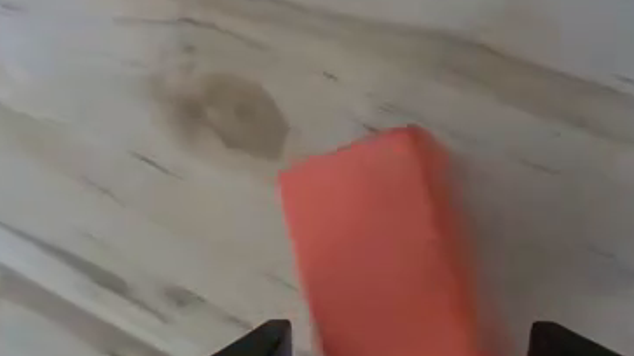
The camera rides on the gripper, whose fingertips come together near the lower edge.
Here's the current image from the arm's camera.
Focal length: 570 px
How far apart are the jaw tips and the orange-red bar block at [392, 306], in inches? The gap between the jaw tips and the orange-red bar block at [392, 306] is about 0.6 in.
